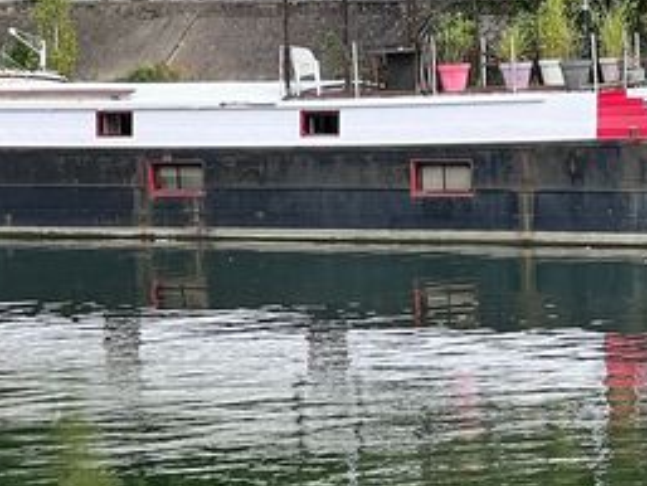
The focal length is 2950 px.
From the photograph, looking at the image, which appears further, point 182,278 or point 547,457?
point 182,278

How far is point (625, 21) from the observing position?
66.0 meters

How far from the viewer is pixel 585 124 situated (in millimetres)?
58054

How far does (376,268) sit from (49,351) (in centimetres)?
1166

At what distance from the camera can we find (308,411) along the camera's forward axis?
39.3 meters

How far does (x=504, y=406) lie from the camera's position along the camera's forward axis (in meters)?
39.4

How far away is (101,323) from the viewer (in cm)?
4951

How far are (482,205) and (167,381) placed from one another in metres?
18.1

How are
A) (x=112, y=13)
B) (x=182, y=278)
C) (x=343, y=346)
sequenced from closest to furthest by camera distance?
(x=343, y=346) < (x=182, y=278) < (x=112, y=13)

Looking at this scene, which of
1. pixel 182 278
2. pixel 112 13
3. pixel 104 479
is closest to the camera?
pixel 104 479

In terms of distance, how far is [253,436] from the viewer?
3752cm

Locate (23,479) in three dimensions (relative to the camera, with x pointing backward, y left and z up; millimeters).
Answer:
(-34834, 3537, -2794)

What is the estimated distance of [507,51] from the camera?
64.6 meters

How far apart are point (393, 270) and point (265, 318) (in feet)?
23.1

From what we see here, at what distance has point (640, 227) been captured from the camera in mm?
57732

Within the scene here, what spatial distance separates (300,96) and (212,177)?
2582 millimetres

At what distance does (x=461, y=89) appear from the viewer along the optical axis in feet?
198

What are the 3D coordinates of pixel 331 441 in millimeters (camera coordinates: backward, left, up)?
(-36995, -95, -2493)

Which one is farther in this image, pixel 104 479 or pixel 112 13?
pixel 112 13

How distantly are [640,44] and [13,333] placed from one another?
2257cm

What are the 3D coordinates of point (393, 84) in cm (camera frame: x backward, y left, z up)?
(-6144, -147, 331)

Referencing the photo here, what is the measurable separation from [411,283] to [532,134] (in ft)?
20.3

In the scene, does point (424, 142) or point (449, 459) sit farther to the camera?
point (424, 142)
